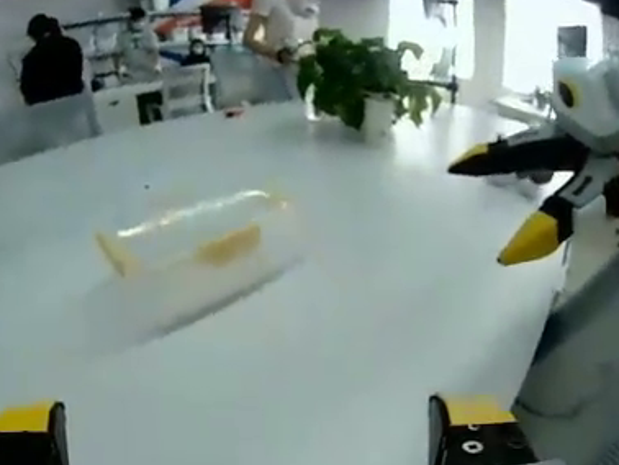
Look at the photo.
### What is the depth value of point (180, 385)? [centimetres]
It's about 23.4 cm away.

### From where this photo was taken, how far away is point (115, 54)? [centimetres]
Roughly 343.9 cm from the viewpoint.

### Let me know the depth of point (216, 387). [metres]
0.238 m.

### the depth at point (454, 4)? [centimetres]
Estimated at 177.2 cm.

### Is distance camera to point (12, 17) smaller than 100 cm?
nope

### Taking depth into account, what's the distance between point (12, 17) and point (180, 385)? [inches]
198.0 in

